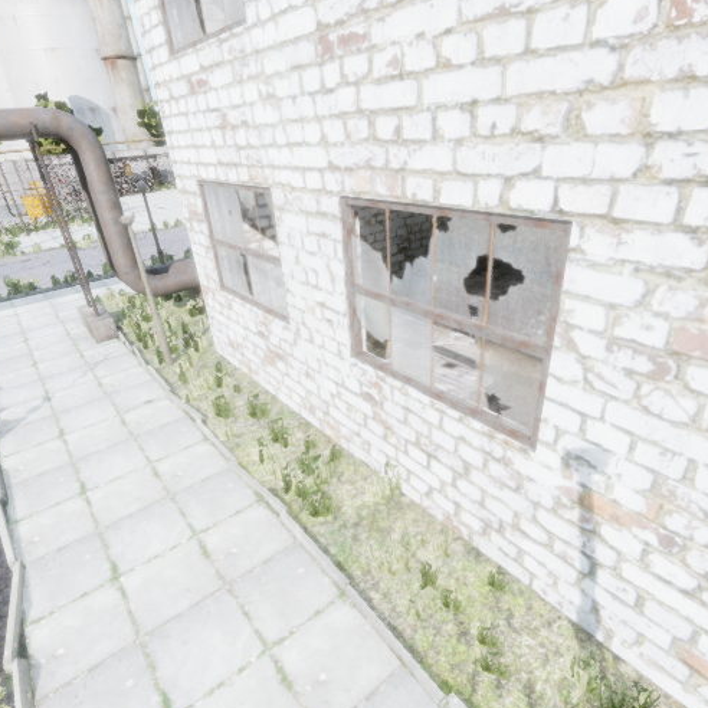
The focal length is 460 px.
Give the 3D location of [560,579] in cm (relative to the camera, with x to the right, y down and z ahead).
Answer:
(211, 231, 457)

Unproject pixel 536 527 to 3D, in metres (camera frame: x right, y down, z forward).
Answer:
(1.87, 1.79, 4.63)

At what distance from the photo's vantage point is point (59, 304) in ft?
51.0

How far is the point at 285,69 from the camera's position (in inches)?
219

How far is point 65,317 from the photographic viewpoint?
14.3 metres

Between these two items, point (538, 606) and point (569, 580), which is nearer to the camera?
point (569, 580)

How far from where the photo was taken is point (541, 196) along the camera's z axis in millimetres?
3550

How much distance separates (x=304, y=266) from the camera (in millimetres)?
6649

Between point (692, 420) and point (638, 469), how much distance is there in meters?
0.62

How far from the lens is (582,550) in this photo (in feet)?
13.9

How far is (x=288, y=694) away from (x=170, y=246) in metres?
21.8

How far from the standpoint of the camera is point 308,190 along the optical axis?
5964mm

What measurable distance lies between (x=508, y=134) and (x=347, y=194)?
216 centimetres

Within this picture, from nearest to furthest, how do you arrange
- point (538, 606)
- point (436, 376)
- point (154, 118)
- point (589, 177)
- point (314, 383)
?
1. point (589, 177)
2. point (538, 606)
3. point (436, 376)
4. point (314, 383)
5. point (154, 118)

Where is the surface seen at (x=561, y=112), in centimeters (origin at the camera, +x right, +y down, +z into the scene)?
(142, -163, 327)

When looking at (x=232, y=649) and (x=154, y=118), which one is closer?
(x=232, y=649)

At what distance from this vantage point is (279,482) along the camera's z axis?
676 centimetres

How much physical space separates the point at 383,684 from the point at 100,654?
2970 millimetres

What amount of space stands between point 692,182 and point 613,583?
3.37 m

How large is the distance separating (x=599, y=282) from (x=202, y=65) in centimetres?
667

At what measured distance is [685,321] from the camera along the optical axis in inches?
119

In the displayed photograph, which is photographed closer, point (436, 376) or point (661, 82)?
point (661, 82)

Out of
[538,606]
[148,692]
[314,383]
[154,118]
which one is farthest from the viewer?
[154,118]
